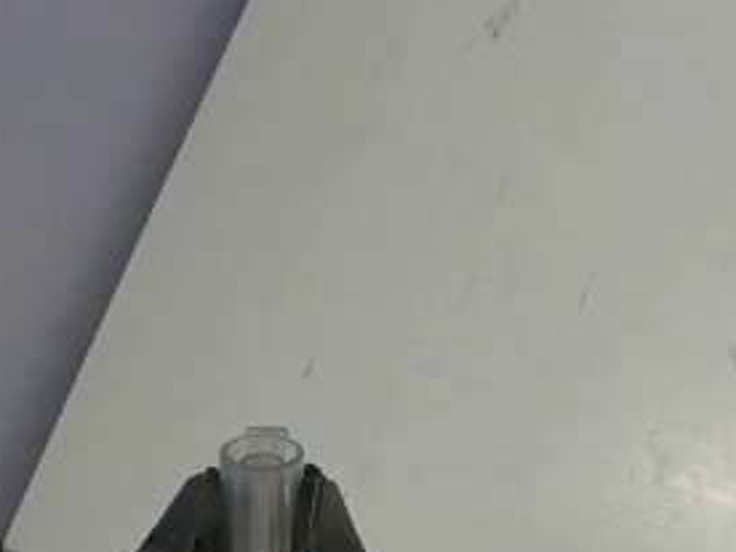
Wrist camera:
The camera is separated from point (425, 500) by 0.490 m.
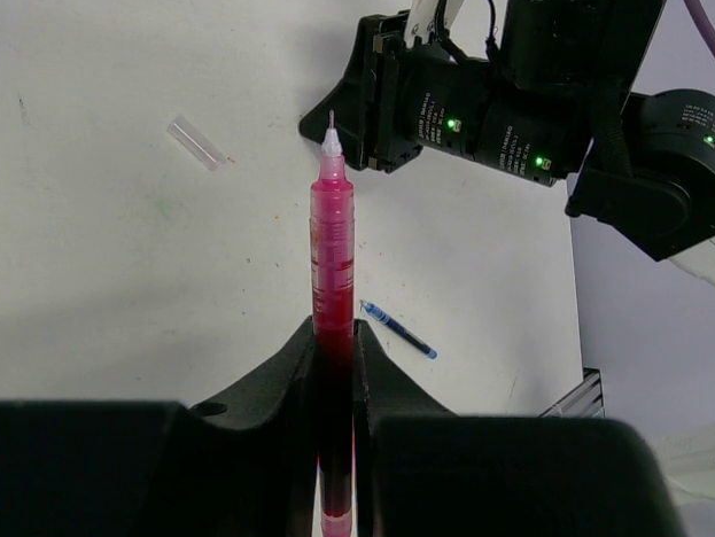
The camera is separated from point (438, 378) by 0.494 m.
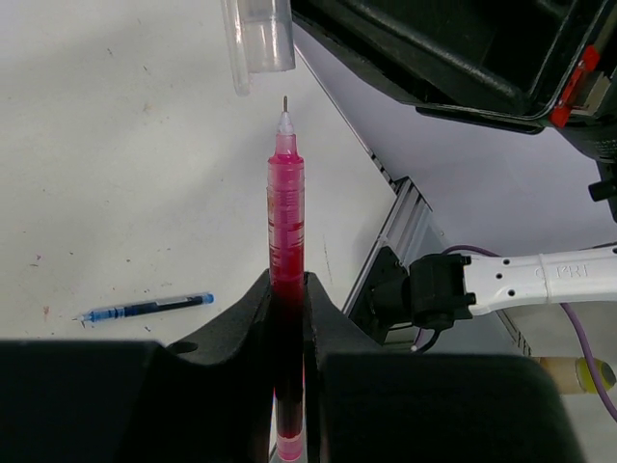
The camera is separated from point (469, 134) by 0.631 m.
